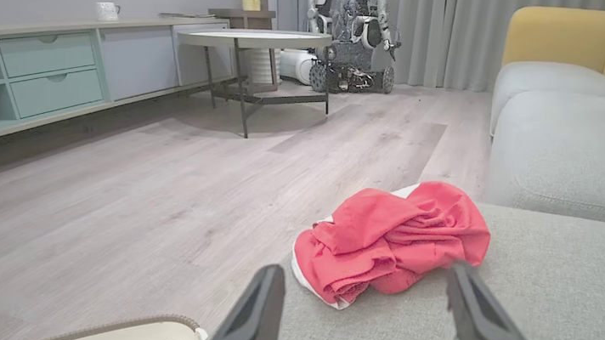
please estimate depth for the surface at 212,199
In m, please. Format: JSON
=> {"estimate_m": 1.49}
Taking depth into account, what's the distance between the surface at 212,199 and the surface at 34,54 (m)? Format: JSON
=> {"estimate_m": 0.97}
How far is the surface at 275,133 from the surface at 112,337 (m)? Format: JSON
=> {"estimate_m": 1.68}
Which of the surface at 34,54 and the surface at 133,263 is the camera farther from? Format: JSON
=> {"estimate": "surface at 34,54"}
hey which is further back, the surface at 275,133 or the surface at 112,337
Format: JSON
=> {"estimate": "surface at 275,133"}
